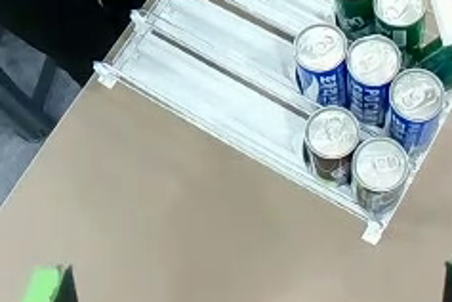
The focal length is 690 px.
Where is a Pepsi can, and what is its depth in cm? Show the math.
Location: (321, 46)
Edge pixels: (296, 65), (344, 65)
Apparent size = 344 − 296 = 48 px
True size ≈ 4.5 cm
Depth = focal length × true size / apparent size = 690 × 4.5 / 48 = 64.7 cm
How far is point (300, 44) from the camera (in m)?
0.654
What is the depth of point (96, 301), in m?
0.715
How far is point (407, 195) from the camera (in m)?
0.723
